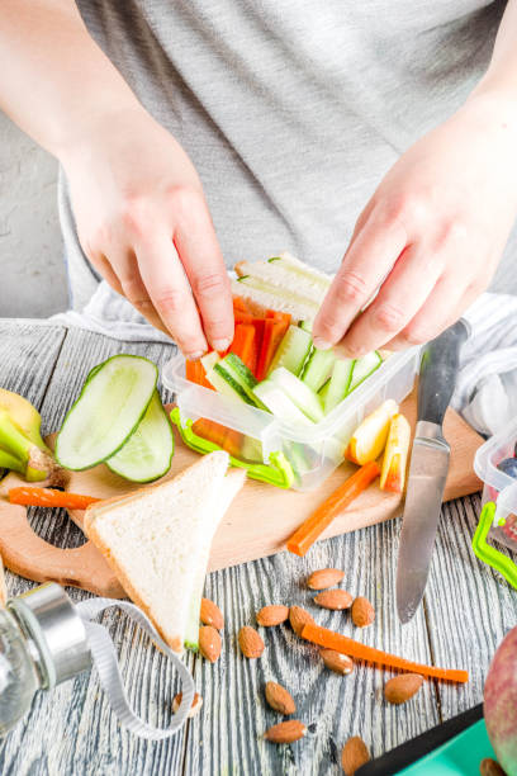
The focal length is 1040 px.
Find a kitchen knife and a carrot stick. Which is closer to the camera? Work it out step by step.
Kitchen knife: pixel (427, 468), depth ≈ 63.2 cm
Carrot stick: pixel (376, 654), depth ≈ 54.3 cm
Depths: 54.3 < 63.2
Closer to the camera: carrot stick
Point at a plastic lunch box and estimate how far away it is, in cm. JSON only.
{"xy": [276, 436], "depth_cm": 63.1}
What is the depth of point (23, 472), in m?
0.65
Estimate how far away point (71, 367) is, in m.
0.77
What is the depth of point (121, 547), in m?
0.58
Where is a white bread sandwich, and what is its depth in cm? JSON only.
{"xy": [166, 543], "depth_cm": 58.2}
